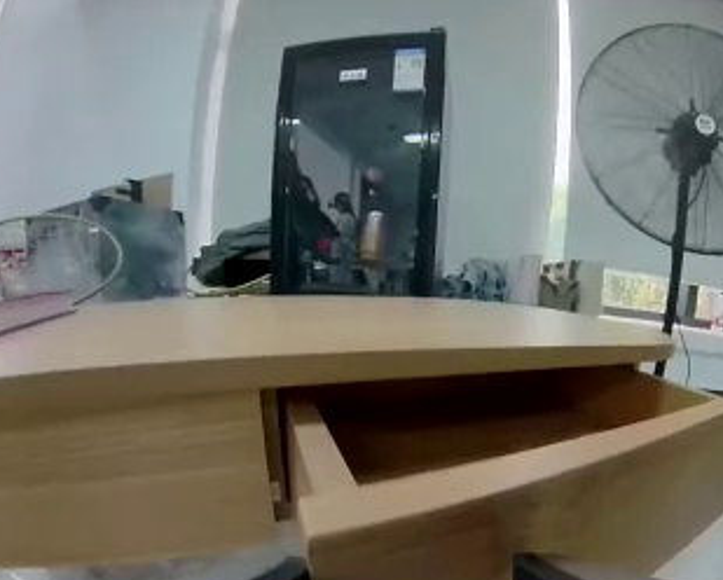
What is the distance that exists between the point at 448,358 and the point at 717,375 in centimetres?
209.5

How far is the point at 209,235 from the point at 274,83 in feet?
2.835

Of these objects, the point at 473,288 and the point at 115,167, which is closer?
the point at 473,288

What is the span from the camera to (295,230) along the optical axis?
0.840m

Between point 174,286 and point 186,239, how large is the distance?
24.6 cm

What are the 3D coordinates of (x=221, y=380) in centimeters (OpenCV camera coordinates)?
(-6.3, 3.8, 15.0)

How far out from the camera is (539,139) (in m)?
1.659

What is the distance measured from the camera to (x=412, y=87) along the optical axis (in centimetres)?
76.1

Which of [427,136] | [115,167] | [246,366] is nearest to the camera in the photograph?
[246,366]

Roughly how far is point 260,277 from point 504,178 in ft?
4.079

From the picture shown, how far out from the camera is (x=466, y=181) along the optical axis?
68.29 inches

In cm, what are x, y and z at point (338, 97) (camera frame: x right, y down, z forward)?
(-6.0, -44.5, 80.8)

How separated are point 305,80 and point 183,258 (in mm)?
1179

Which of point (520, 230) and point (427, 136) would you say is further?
point (520, 230)

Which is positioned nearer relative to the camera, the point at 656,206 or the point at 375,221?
the point at 375,221

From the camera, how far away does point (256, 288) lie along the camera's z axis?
1186 mm

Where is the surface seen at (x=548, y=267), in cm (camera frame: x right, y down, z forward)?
(88.3, -14.0, 157.2)

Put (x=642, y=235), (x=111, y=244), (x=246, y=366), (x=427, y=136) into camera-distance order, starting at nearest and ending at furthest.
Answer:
1. (x=246, y=366)
2. (x=427, y=136)
3. (x=111, y=244)
4. (x=642, y=235)

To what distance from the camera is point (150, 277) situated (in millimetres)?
1473

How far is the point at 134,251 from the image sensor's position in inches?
54.46

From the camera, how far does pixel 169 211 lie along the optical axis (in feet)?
5.267

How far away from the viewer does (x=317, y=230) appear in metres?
0.831

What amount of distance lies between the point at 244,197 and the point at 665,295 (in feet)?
7.591
